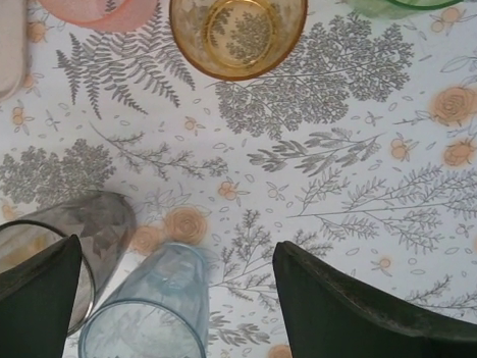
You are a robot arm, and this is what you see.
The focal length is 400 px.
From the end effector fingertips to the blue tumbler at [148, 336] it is 131 mm.
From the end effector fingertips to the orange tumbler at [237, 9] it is 248 mm.
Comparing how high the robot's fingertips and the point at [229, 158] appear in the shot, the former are lower.
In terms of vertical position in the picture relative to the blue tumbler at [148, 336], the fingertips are further up.
